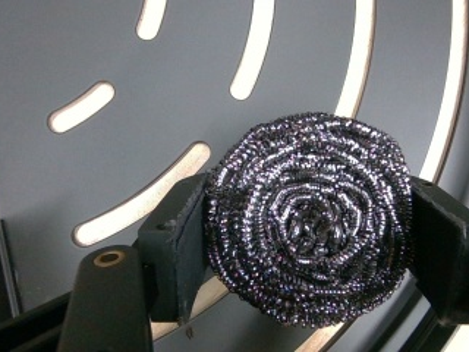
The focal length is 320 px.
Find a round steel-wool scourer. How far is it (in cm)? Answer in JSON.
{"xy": [309, 201], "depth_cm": 8.1}
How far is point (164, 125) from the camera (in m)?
0.117
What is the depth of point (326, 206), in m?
0.081
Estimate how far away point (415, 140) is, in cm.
12.6
